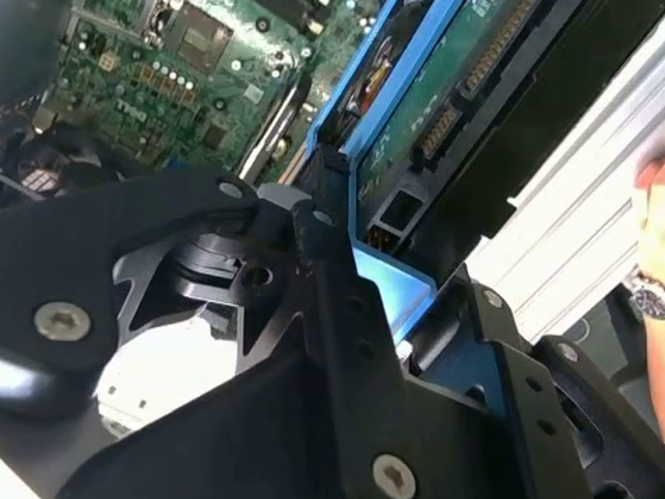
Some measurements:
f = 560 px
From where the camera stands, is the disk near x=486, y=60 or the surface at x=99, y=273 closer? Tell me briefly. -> Going with the surface at x=99, y=273.
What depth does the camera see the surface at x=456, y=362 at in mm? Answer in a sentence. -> That's 114 mm.
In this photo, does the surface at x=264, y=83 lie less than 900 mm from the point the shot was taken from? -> yes
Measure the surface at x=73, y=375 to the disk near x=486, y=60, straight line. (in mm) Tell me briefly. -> Approximately 94 mm.
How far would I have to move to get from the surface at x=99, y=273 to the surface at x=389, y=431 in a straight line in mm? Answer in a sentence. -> It comes to 45 mm.
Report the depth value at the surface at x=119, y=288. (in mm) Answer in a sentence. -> Its depth is about 93 mm.
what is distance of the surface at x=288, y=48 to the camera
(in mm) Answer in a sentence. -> It's roughly 428 mm from the lens.
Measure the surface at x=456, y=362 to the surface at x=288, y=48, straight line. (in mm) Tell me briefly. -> Around 366 mm.
